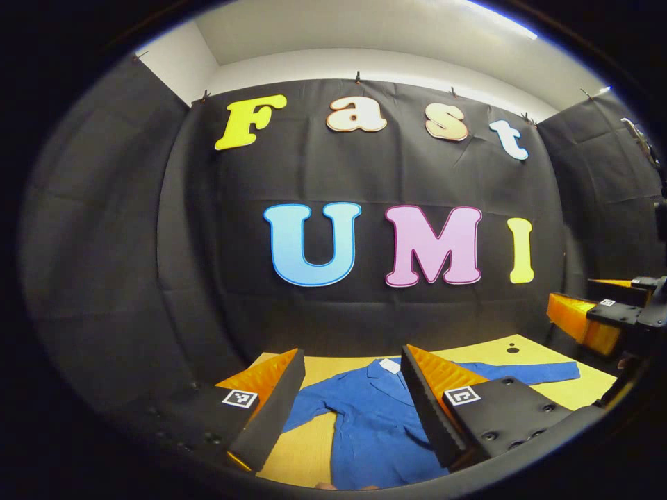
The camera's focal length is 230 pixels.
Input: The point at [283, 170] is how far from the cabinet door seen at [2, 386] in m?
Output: not found
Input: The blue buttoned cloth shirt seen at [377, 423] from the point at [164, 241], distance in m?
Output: 0.970 metres
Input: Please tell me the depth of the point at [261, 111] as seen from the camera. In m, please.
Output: 0.716 metres
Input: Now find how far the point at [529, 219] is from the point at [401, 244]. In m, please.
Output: 0.649 metres
